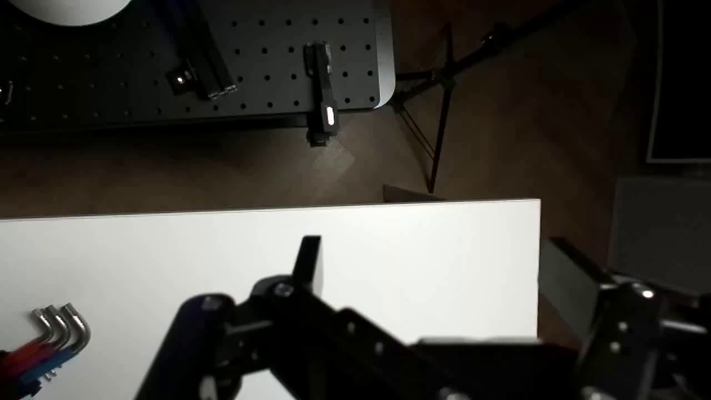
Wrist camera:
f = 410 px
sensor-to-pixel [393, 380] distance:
0.07 m
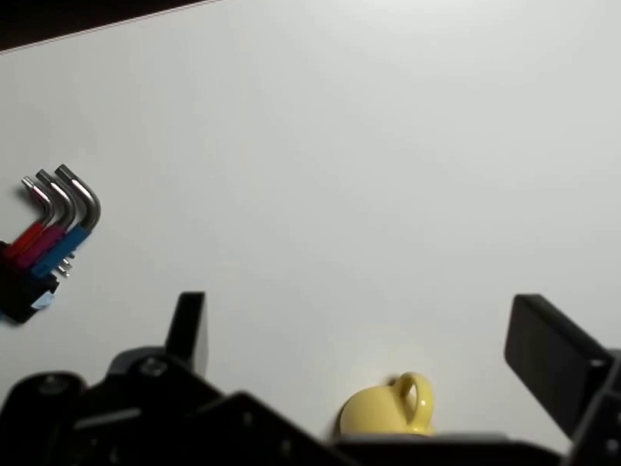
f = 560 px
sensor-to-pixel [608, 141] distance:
0.51 m
